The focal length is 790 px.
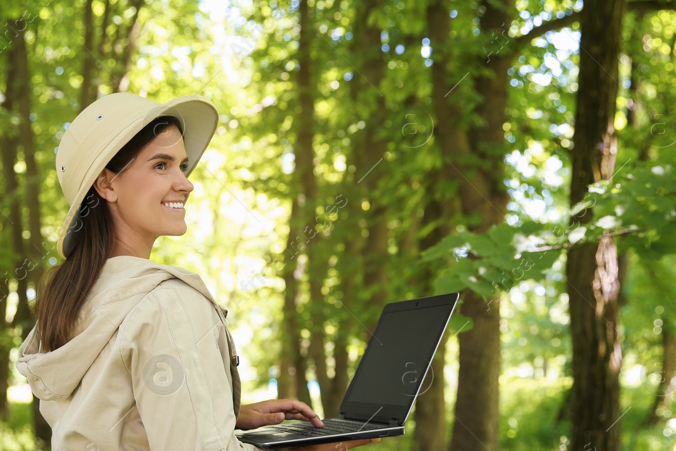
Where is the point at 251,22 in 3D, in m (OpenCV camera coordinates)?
(-1.54, -3.59, 14.14)

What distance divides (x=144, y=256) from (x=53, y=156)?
13.0m

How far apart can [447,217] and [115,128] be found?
258 inches

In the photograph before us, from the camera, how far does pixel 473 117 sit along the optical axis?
7982 mm

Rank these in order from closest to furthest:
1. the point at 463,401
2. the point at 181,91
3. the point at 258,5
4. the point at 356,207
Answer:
the point at 463,401 < the point at 356,207 < the point at 258,5 < the point at 181,91

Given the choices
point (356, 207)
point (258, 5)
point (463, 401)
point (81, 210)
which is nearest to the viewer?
point (81, 210)

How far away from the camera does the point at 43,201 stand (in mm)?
15255

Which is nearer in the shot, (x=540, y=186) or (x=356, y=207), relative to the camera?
(x=540, y=186)

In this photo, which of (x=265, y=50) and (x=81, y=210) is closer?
(x=81, y=210)

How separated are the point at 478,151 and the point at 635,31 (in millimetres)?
5158

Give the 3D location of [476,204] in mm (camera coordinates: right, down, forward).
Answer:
(1372, -211, 8031)

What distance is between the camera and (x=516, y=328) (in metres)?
10.2

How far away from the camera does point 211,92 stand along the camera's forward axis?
53.8 ft

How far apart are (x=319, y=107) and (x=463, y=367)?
7446mm

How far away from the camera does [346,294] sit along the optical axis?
1181 cm

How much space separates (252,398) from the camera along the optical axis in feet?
86.7

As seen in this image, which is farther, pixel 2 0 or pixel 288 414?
pixel 2 0

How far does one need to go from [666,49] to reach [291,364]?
28.3ft

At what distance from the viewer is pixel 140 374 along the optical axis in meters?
1.77

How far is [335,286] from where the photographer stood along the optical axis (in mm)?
11928

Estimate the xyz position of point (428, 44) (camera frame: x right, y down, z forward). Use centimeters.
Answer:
(88, -178, 794)

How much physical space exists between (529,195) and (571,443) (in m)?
3.06

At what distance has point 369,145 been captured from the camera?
10815 millimetres
